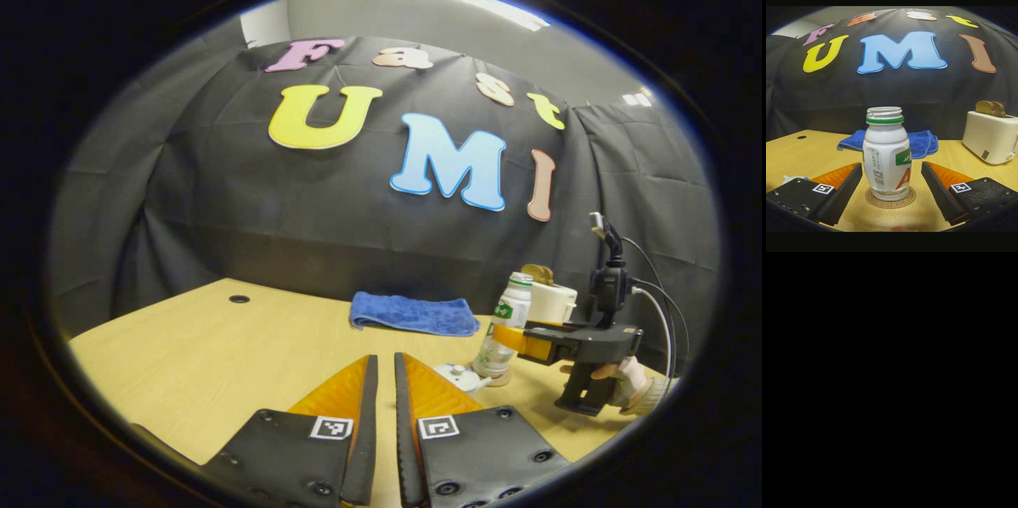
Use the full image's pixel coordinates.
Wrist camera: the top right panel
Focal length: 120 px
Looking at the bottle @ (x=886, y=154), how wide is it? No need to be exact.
0.06 m
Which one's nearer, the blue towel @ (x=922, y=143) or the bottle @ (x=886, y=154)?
The bottle
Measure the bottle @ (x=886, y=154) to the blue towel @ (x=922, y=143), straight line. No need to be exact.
0.27 m
